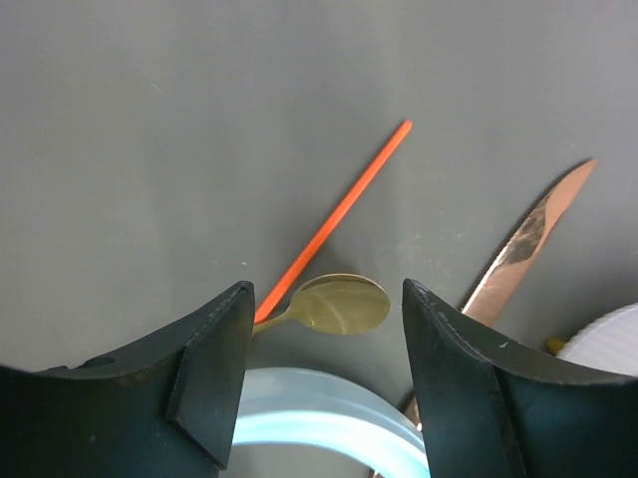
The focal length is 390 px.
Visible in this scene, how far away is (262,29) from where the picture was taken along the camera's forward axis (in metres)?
0.173

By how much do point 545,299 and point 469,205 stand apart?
0.235 ft

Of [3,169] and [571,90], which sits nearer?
[3,169]

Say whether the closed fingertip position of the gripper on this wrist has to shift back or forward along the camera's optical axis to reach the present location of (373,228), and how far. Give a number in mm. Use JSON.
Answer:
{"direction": "forward", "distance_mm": 46}

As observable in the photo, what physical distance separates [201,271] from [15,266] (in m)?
0.084

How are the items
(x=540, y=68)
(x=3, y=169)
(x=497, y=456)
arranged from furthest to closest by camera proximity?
(x=540, y=68)
(x=3, y=169)
(x=497, y=456)

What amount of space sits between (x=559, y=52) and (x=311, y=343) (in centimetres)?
19.1

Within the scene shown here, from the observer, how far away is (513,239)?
0.669ft

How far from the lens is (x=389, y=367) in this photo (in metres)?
0.210

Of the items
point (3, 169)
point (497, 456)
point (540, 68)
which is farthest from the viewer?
point (540, 68)

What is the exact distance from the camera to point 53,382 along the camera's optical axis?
0.043 meters

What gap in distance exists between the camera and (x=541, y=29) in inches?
7.36

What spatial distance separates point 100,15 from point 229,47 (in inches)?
2.16

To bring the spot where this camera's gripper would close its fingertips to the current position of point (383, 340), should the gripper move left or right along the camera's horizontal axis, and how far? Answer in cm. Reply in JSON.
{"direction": "right", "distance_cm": 3.0}

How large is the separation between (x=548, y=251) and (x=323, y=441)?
152 mm

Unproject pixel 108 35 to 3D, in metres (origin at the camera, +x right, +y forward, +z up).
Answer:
(-0.093, 0.166, 0.088)

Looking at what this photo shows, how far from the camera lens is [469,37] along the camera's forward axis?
0.603 feet

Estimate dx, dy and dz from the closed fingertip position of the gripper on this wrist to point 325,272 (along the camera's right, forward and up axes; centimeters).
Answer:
(0.0, 4.7, 0.3)

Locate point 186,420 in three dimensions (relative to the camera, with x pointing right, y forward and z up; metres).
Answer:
(-0.029, 0.081, -0.038)

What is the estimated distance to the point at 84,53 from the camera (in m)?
0.166

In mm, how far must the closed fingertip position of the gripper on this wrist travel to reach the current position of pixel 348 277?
37

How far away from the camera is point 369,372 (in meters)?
0.209

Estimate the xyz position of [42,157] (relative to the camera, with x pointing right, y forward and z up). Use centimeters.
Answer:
(-12.5, 17.1, 3.6)

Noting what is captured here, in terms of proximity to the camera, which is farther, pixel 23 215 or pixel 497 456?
pixel 23 215

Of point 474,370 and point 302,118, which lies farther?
point 302,118

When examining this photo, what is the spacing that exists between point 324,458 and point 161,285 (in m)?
0.129

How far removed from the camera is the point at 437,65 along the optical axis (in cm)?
18.4
